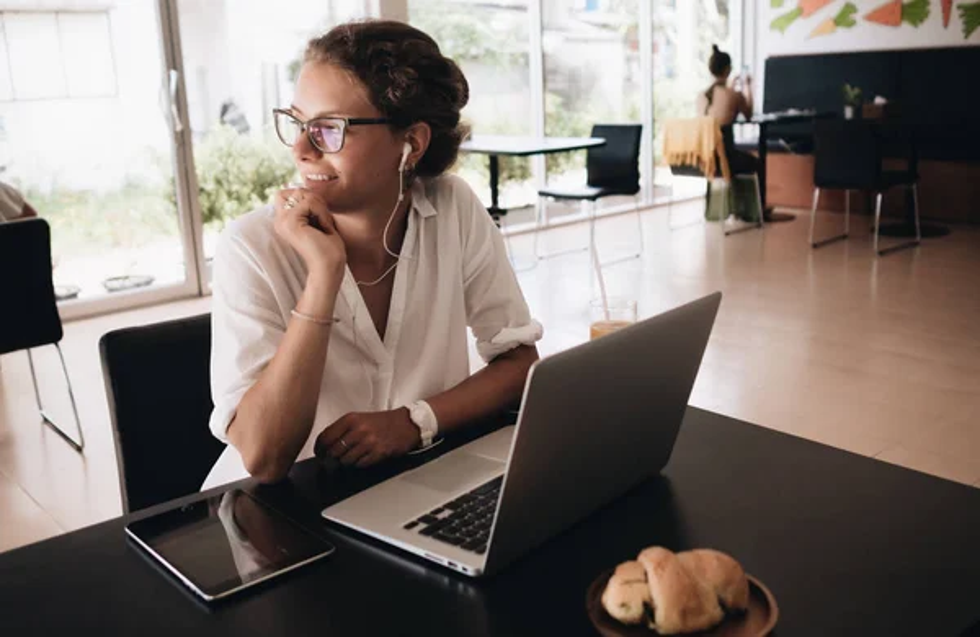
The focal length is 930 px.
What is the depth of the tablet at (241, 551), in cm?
96.8
